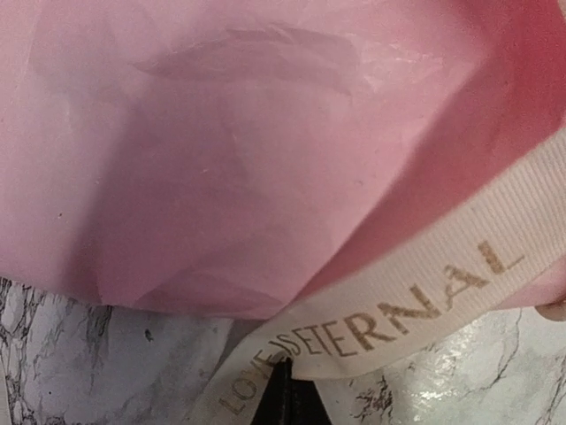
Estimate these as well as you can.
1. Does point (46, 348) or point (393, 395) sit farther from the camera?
point (46, 348)
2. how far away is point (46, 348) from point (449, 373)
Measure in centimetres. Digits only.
19.2
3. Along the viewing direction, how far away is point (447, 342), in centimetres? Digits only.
8.8
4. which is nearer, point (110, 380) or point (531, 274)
point (531, 274)
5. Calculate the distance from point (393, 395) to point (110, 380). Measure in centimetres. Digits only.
12.0
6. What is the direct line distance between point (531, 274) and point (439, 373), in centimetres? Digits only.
4.8
